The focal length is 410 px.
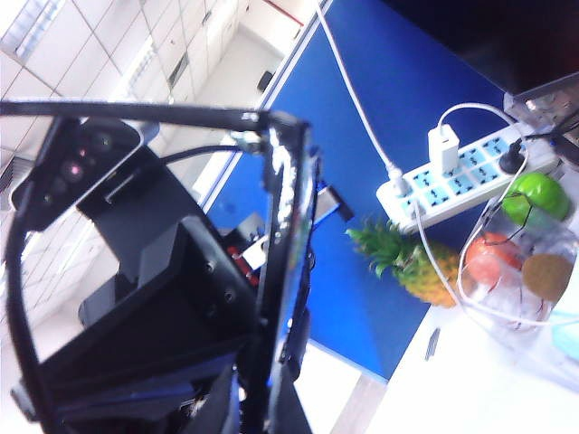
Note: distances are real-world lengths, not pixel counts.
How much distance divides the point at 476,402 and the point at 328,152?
17.24 inches

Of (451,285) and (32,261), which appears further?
(32,261)

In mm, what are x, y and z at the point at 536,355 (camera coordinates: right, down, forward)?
(302, 175, 514)

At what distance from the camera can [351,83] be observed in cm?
72.0

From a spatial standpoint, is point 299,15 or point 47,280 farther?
point 299,15

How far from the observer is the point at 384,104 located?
0.733 meters

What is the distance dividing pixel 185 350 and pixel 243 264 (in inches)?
1.60

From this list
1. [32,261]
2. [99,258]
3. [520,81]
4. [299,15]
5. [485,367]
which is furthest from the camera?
[299,15]

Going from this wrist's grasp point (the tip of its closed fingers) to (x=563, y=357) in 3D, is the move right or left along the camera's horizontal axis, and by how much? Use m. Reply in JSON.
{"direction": "right", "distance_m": 0.323}

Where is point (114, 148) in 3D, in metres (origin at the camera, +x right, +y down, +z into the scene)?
(-0.084, -0.031, 0.192)

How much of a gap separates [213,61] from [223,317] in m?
7.282

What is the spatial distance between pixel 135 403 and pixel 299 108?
616 millimetres

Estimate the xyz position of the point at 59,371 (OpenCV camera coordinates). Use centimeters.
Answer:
(-6.7, 4.5, 11.8)

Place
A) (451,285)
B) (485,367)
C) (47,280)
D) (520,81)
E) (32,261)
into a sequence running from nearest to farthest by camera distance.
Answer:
(520,81) < (485,367) < (451,285) < (32,261) < (47,280)

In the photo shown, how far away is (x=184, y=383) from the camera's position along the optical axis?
151 millimetres

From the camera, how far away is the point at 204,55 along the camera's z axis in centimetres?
644.8

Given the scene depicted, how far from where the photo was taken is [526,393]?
500 millimetres

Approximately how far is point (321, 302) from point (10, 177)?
3.617m

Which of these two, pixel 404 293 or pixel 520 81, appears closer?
pixel 520 81

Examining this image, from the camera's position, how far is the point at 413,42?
746mm

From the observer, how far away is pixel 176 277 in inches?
6.19

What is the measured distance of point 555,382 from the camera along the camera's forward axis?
18.63 inches

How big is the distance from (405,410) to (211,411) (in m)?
0.690

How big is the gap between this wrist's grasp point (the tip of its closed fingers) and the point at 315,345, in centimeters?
65.1

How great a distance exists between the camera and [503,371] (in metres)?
0.548

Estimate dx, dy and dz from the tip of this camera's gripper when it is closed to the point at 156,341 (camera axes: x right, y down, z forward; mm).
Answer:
(-38, 6, 46)

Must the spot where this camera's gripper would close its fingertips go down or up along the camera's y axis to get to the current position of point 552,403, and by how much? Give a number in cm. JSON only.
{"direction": "down", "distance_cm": 17.5}
